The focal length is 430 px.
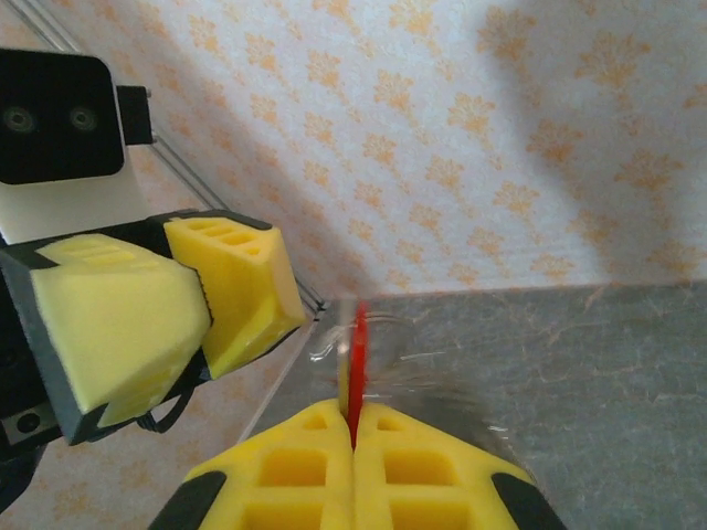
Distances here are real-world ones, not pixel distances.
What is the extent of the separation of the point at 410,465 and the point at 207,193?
0.857 m

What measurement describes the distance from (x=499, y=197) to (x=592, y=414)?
0.880ft

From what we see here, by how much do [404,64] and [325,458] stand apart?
0.474 metres

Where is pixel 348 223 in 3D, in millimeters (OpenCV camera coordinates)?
(-16, -65, 743)

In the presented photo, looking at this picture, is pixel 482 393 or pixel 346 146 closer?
pixel 482 393

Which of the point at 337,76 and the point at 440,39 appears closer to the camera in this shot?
the point at 440,39

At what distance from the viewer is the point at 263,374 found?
0.924m

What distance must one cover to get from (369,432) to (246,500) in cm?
2.5

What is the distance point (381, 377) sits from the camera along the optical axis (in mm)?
691

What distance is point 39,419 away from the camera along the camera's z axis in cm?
14.2

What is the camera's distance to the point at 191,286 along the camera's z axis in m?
0.098

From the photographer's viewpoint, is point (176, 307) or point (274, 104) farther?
point (274, 104)

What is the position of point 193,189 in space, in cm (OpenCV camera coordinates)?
(-32.1, -14.1, 84.3)

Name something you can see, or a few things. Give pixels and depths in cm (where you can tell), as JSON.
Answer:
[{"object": "key", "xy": [359, 353], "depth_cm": 8.7}, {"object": "keyring", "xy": [344, 371]}]

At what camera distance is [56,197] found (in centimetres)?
15.0

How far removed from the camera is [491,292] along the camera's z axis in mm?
676

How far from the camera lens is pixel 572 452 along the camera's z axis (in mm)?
434

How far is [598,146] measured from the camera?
43.6 centimetres
